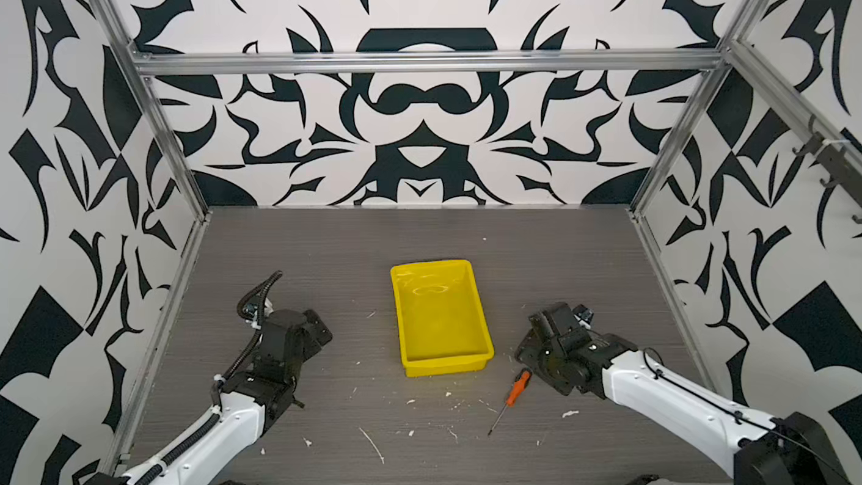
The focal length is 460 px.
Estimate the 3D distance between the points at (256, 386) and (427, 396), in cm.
38.8
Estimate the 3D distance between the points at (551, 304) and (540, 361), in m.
0.137
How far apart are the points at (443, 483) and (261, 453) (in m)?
0.330
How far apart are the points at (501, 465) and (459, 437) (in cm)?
8.8
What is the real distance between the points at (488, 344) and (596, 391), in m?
0.295
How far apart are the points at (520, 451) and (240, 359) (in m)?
0.523
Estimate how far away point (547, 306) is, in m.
0.695
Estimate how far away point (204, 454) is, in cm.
50.1
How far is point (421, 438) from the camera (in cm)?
86.1
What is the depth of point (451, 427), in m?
0.872
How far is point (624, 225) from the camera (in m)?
1.232
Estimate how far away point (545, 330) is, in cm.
70.8
